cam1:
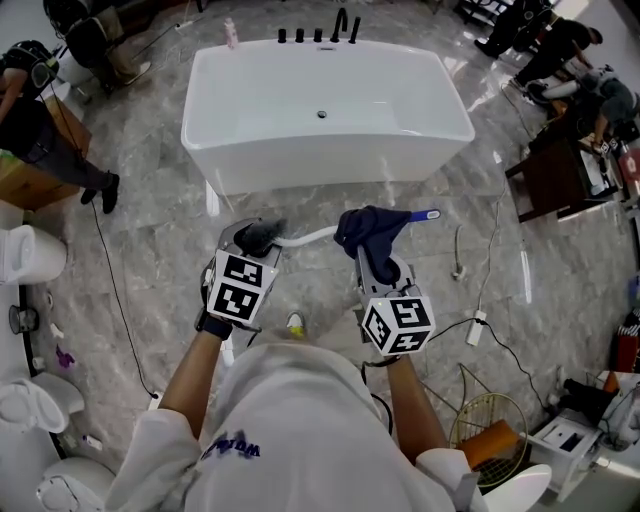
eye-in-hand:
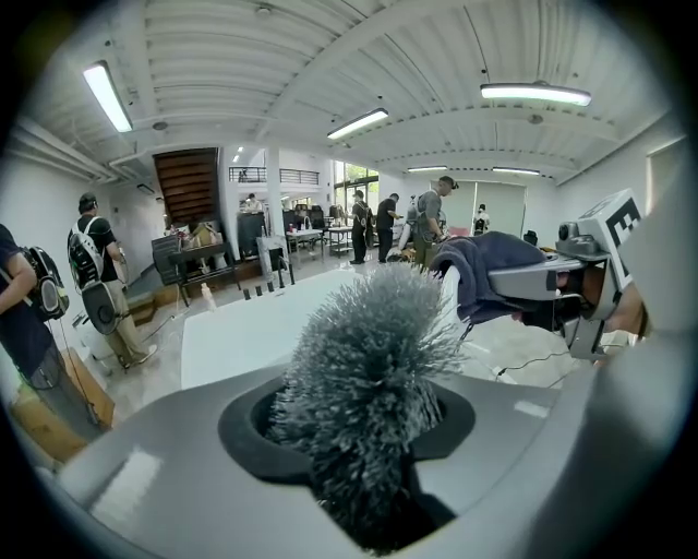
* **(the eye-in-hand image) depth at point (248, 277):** 11 feet
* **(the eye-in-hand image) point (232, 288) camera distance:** 9 feet
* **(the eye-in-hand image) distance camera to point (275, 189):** 10 feet
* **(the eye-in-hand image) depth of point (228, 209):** 9 feet
